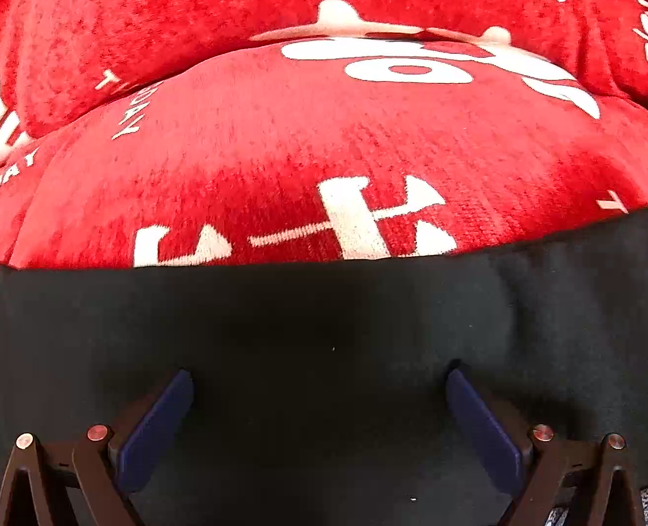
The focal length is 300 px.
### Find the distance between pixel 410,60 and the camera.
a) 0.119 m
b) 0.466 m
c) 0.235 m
c)

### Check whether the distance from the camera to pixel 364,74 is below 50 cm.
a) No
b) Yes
b)

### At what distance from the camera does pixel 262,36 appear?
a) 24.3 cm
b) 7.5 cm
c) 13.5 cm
a)

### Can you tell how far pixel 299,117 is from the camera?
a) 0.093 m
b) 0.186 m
b)

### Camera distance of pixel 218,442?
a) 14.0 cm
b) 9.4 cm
b)

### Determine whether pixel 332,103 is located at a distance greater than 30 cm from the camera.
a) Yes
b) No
b)

